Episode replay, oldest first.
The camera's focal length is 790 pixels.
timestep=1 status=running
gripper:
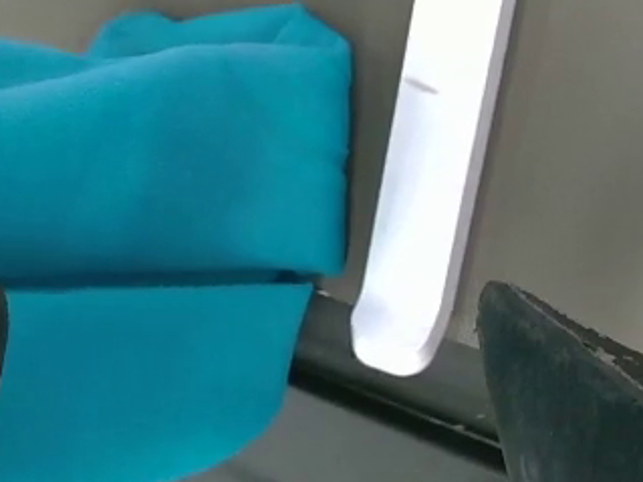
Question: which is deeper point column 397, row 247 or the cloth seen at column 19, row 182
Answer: point column 397, row 247

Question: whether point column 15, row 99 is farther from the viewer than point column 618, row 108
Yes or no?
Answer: no

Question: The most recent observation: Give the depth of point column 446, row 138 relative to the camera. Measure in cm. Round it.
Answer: approximately 27 cm

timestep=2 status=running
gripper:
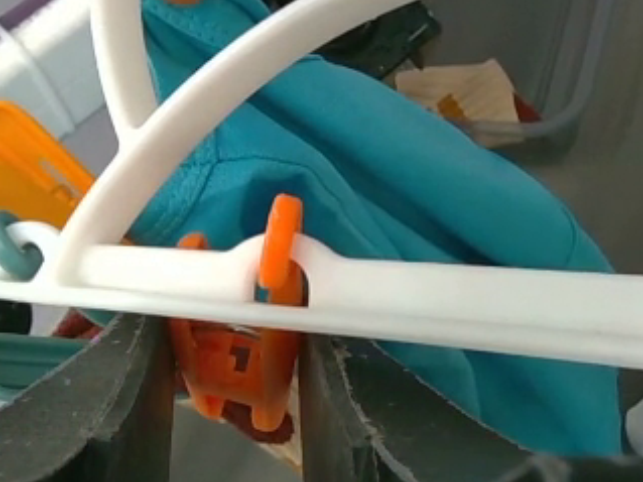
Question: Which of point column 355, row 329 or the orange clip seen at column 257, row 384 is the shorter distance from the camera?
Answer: point column 355, row 329

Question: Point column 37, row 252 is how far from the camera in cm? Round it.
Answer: approximately 13 cm

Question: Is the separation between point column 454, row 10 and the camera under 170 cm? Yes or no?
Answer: yes

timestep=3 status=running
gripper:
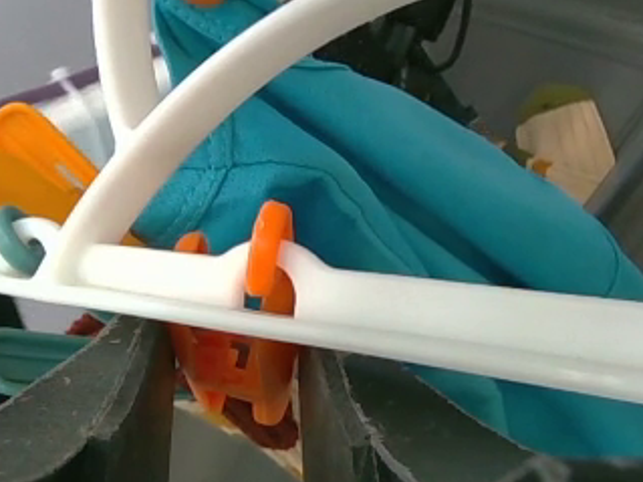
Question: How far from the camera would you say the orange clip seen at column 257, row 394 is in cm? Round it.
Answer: approximately 13 cm

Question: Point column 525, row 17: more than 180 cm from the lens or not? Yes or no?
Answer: no

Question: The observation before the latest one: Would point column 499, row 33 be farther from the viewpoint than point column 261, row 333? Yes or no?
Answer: yes

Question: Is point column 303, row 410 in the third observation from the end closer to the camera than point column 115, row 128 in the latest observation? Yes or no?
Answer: no

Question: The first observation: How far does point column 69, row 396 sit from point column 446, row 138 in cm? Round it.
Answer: approximately 15 cm

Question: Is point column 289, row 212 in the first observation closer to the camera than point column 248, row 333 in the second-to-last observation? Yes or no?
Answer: no

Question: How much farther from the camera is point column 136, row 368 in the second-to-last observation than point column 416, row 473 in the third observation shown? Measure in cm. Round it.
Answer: 3 cm

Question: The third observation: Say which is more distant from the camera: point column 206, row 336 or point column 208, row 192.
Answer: point column 208, row 192

